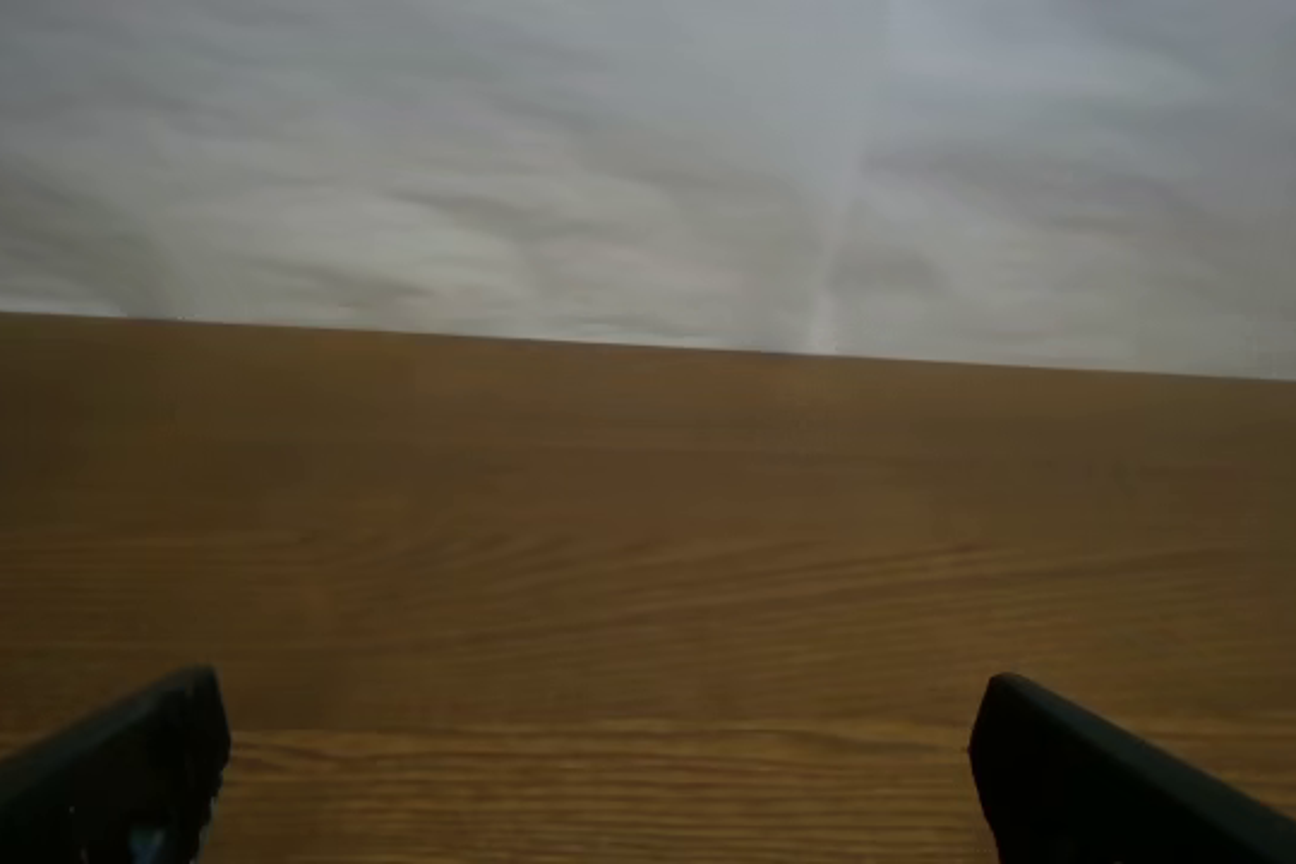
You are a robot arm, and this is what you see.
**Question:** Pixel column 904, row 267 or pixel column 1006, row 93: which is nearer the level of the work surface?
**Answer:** pixel column 904, row 267

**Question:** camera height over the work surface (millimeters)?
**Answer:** 254 millimeters

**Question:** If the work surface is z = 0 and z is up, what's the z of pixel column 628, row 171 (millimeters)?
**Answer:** 138 millimeters

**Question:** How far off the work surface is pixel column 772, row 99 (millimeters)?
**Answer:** 197 millimeters

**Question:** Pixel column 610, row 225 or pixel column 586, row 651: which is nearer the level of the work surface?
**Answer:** pixel column 586, row 651

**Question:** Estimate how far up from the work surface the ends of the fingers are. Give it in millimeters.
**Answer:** 175 millimeters

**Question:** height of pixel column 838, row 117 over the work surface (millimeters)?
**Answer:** 190 millimeters

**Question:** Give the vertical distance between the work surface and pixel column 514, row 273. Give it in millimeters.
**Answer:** 54 millimeters

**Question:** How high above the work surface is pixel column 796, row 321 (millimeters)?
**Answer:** 29 millimeters

